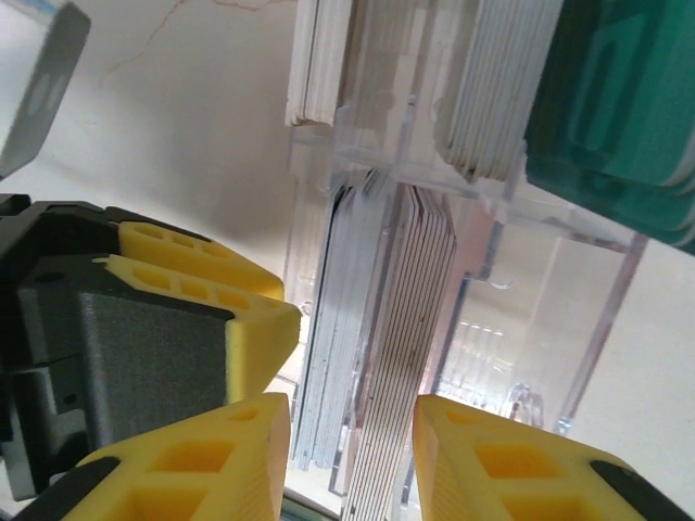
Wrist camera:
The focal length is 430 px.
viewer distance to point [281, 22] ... 176 mm
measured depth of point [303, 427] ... 129 mm
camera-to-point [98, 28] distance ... 207 mm
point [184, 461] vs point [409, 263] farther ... point [409, 263]
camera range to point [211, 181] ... 207 mm
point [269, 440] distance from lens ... 74 mm
